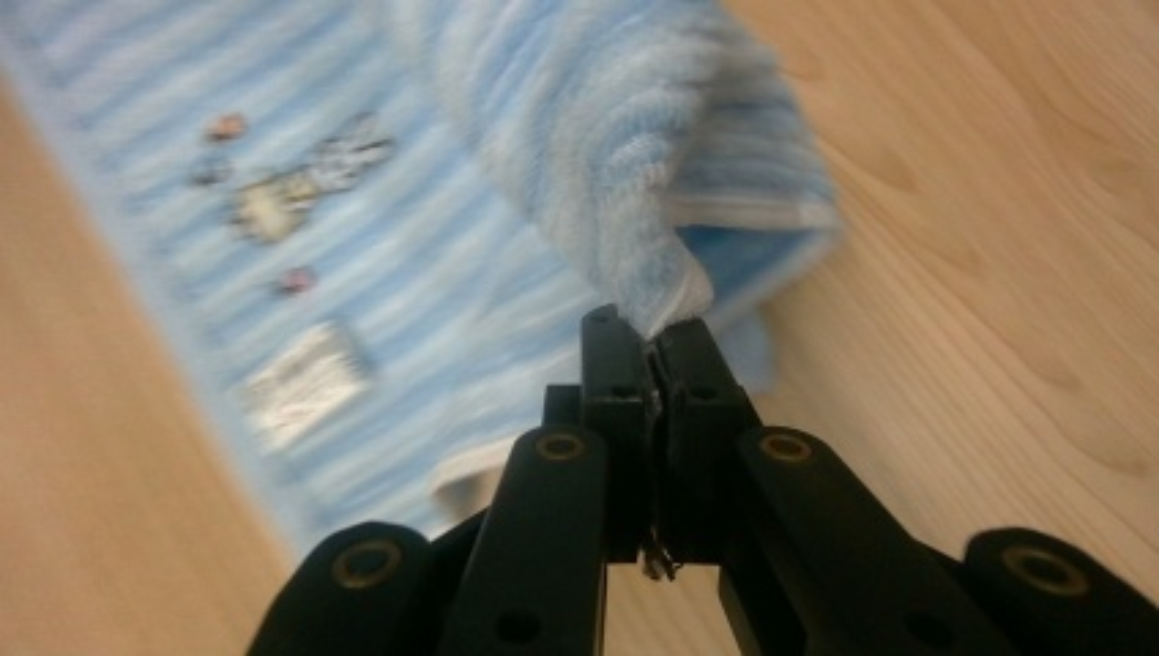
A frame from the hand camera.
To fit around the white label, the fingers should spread 1 inch.
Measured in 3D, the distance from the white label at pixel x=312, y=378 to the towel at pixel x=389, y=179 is 3 inches.
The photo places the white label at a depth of 8 inches.
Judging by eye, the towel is 8 inches from the camera.
